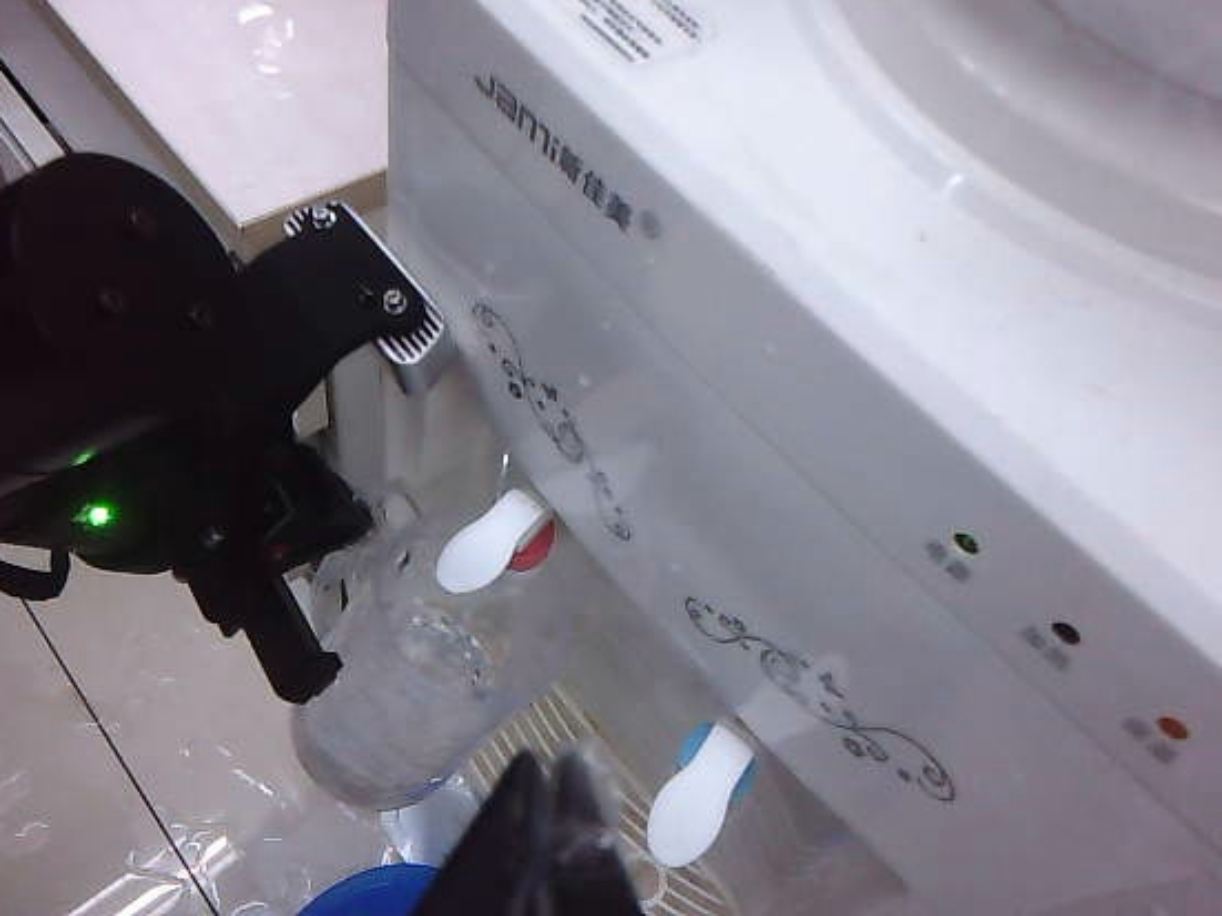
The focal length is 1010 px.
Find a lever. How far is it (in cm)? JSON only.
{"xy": [695, 799], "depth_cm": 29.7}
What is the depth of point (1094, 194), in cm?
21.6
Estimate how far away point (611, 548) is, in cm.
31.4
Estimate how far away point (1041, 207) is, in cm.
22.1
